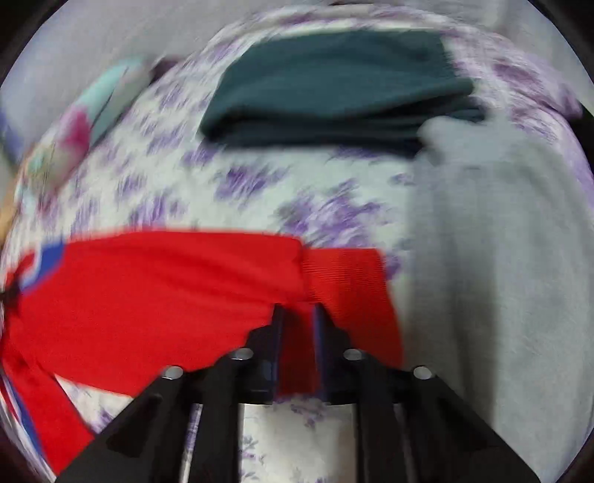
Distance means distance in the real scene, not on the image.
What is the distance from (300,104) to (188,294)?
0.154 m

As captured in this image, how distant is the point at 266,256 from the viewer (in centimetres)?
12.5

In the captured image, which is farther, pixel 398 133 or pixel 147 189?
pixel 147 189

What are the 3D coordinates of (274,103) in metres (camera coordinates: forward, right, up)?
(0.148, -0.018, 0.115)

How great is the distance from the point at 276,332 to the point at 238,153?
167 millimetres

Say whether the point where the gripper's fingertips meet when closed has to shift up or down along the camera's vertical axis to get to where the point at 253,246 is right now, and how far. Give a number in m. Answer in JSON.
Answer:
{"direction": "up", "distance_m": 0.040}

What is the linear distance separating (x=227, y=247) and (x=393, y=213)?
0.366 feet

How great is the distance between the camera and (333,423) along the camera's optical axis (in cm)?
9.3

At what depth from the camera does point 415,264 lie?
12.7 cm

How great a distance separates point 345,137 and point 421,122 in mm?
67

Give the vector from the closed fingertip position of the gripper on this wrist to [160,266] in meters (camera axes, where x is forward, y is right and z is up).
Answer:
(0.005, -0.094, 0.028)

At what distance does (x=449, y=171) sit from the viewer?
107mm

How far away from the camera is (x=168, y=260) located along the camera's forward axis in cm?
13.5

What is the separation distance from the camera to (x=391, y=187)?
0.157m

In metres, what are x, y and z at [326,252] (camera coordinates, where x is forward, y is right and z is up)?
(0.127, 0.016, 0.001)

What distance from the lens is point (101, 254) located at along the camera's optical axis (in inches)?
5.80

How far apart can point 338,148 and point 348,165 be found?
0.024 meters

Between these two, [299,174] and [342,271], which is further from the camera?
[299,174]

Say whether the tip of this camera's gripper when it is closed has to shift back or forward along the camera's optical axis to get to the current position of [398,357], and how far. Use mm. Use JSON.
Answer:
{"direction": "back", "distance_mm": 27}

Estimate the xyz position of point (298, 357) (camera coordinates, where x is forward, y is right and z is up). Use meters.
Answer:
(0.105, 0.000, -0.052)

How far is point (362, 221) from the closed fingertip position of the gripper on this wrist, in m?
0.072

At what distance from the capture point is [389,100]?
12.5cm

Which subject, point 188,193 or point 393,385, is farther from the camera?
point 188,193

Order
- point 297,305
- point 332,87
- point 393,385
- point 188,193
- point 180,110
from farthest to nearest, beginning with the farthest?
point 180,110, point 188,193, point 332,87, point 297,305, point 393,385

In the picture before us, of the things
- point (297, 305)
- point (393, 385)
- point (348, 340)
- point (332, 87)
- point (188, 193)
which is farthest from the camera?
point (188, 193)

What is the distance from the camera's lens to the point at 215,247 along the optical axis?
0.132 m

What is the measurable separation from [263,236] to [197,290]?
0.051 metres
